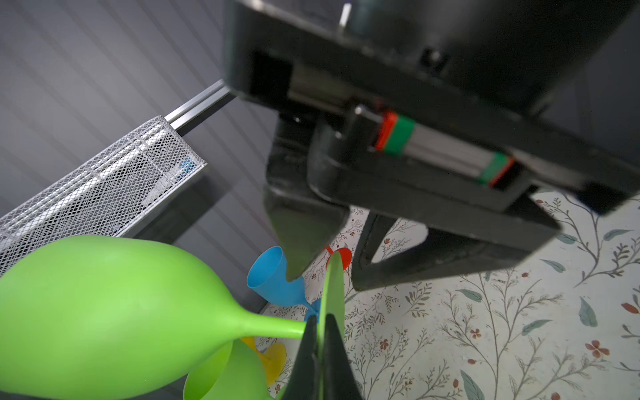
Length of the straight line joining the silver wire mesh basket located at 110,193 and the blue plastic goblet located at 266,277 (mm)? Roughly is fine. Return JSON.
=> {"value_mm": 319}
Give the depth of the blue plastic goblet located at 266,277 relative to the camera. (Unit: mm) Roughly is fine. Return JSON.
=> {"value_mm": 434}
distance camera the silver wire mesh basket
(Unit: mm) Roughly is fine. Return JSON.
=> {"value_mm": 410}
